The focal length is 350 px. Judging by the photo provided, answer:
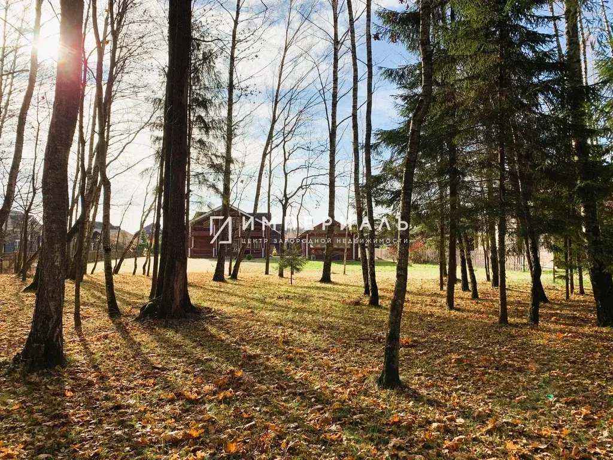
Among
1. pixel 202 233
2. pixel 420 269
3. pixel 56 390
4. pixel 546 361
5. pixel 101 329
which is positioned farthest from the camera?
pixel 202 233

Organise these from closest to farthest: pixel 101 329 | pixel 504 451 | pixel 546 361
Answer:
pixel 504 451 < pixel 546 361 < pixel 101 329

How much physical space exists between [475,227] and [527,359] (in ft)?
11.5

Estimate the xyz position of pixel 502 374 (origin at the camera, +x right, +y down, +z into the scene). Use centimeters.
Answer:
(262, 192, 461)

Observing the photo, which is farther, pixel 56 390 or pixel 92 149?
pixel 92 149

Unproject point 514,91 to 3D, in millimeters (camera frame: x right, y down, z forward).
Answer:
(4306, -2868, 7145)

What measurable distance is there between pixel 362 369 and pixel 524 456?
7.30ft

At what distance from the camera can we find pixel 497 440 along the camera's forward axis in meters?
3.04

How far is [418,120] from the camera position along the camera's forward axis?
423 centimetres

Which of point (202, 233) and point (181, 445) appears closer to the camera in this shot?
point (181, 445)

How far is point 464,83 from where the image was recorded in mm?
7688

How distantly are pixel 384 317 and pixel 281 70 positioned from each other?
1427cm

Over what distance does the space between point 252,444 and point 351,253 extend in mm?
39031

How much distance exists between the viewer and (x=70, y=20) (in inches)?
183

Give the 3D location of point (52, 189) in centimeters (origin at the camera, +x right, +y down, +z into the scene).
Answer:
(-328, -52, 445)

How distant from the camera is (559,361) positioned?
16.6 ft

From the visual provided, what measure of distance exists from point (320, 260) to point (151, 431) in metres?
34.7

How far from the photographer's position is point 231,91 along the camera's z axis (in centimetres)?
1484

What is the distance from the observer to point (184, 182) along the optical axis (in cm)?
787

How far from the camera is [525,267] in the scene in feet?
74.5

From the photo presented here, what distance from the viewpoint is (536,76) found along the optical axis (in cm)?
746

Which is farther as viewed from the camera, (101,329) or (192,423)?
(101,329)

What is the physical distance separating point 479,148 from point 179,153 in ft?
22.6
